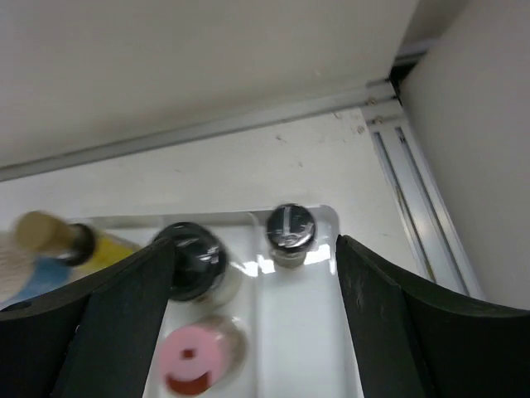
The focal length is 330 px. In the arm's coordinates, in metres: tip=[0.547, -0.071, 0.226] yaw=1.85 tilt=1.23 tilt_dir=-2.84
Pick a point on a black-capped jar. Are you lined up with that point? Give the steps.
Black-capped jar: at (291, 225)
Going straight down, the gripper lands at: (272, 288)
Offset right in the image ≈ 0.020 m
Offset up in the image ≈ 0.039 m
Image right, in the arm's axes = (cos(yaw), sin(yaw)) = (cos(1.85), sin(1.85)) = (-0.276, 0.961)
Image up, in the arm's axes = (-sin(yaw), cos(yaw)) = (-0.961, -0.276)
Move = offset right · image right + offset up · image up = 0.020 · (-0.276, 0.961) + 0.039 · (-0.961, -0.276) = (-0.043, 0.008) m
New position = tip + move = (0.547, -0.071) + (-0.043, 0.008) = (0.504, -0.063) m
Distance to move = √((-0.043)² + 0.008²) = 0.044 m
Lined up (within 0.02 m)? 0.044 ≥ 0.02, so no
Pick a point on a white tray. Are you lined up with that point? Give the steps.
White tray: at (290, 311)
Going straight down, the gripper lands at: (272, 288)
Offset right in the image ≈ 0.018 m
Offset up in the image ≈ -0.023 m
Image right, in the arm's axes = (cos(yaw), sin(yaw)) = (cos(1.85), sin(1.85)) = (-0.276, 0.961)
Image up, in the arm's axes = (-sin(yaw), cos(yaw)) = (-0.961, -0.276)
Move = offset right · image right + offset up · image up = 0.018 · (-0.276, 0.961) + (-0.023) · (-0.961, -0.276) = (0.017, 0.024) m
New position = tip + move = (0.547, -0.071) + (0.017, 0.024) = (0.564, -0.047) m
Distance to move = √(0.017² + 0.024²) = 0.029 m
Lined up (within 0.02 m)? 0.029 ≥ 0.02, so no
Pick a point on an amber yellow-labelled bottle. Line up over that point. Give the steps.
Amber yellow-labelled bottle: at (78, 245)
Going straight down, the gripper lands at: (272, 288)
Offset right in the image ≈ -0.146 m
Offset up in the image ≈ 0.022 m
Image right, in the arm's axes = (cos(yaw), sin(yaw)) = (cos(1.85), sin(1.85)) = (-0.276, 0.961)
Image up, in the arm's axes = (-sin(yaw), cos(yaw)) = (-0.961, -0.276)
Move = offset right · image right + offset up · image up = -0.146 · (-0.276, 0.961) + 0.022 · (-0.961, -0.276) = (0.019, -0.146) m
New position = tip + move = (0.547, -0.071) + (0.019, -0.146) = (0.566, -0.217) m
Distance to move = √(0.019² + (-0.146)²) = 0.147 m
Already lined up (within 0.02 m)? 0.147 ≥ 0.02, so no
